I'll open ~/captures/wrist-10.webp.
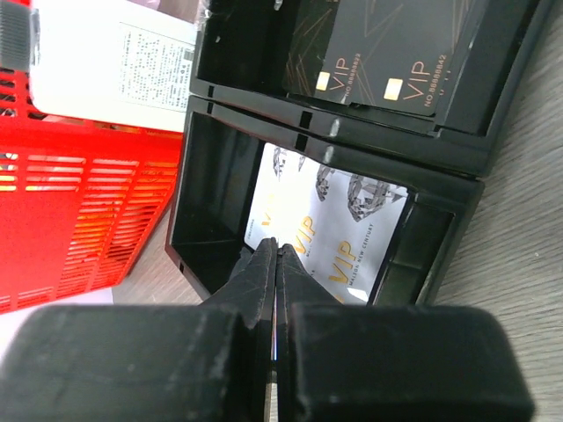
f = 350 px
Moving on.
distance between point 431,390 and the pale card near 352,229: 16 cm
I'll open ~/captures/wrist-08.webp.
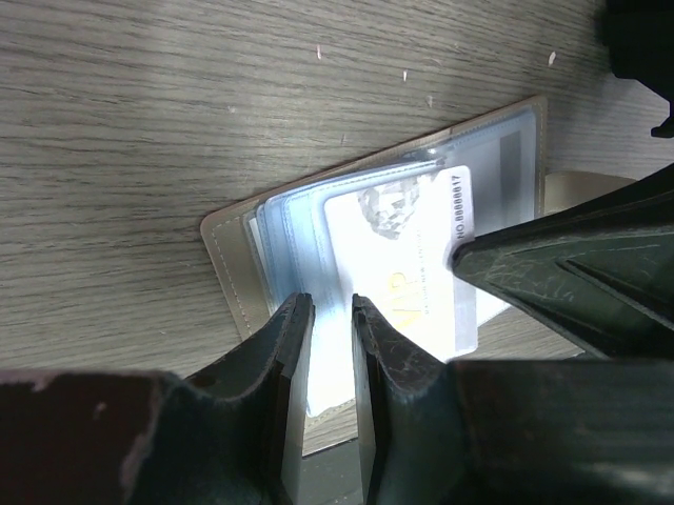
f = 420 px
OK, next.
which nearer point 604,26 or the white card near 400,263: the white card near 400,263
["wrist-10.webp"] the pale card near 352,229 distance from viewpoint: 19 cm
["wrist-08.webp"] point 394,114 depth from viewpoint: 15 cm
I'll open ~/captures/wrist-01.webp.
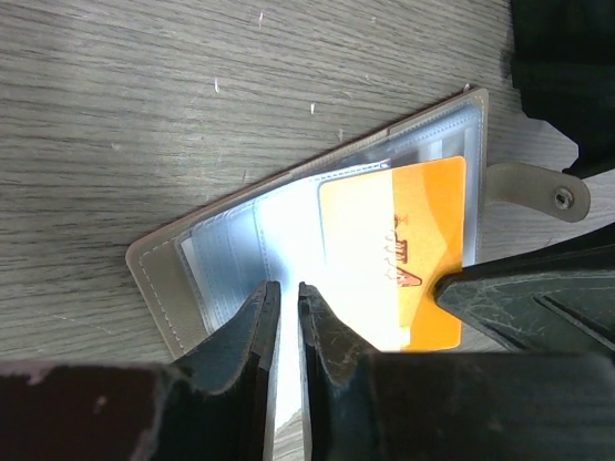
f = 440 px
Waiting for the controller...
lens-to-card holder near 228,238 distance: 14 cm
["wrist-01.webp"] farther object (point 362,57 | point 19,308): point 362,57
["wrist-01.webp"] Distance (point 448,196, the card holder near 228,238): 8 cm
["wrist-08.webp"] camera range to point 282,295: 15 cm
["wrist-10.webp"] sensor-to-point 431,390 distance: 3 cm
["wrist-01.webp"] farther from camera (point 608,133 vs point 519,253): point 519,253
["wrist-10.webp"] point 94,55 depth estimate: 20 cm
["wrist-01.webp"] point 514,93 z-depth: 21 cm
